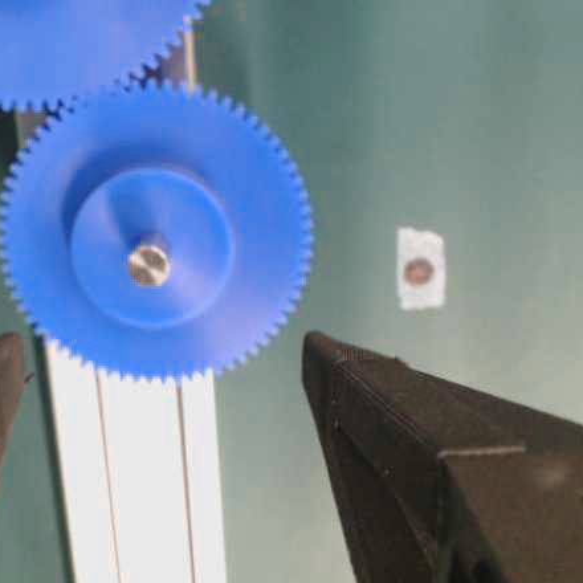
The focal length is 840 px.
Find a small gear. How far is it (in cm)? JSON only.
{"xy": [155, 225], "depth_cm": 25.8}
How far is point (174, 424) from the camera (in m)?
0.327
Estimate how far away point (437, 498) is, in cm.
9.8
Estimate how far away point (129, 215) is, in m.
0.257
